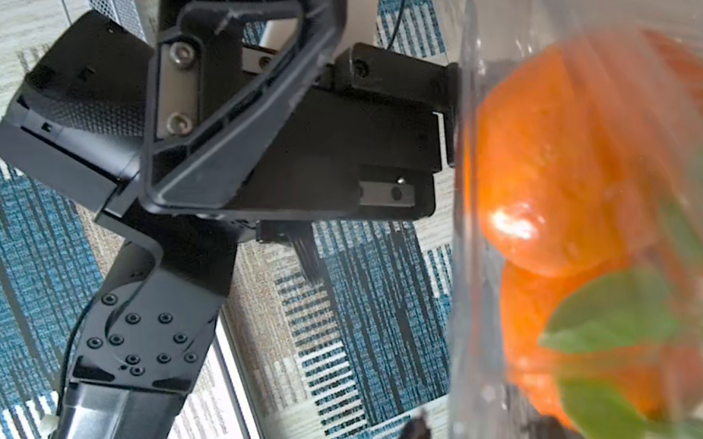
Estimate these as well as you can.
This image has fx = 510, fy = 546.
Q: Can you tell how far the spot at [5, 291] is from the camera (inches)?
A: 30.5in
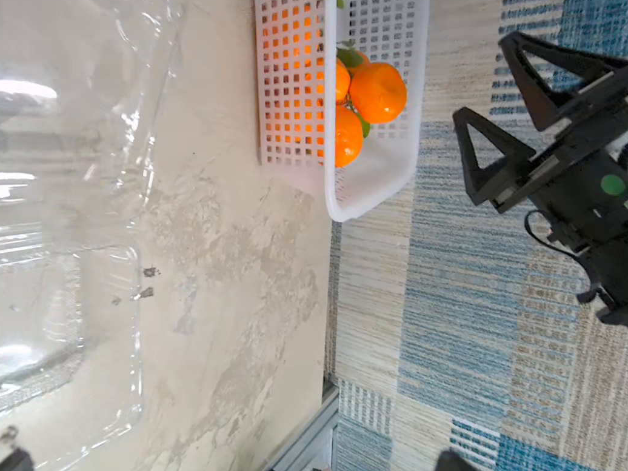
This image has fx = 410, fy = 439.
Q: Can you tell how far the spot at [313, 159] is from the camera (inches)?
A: 15.4in
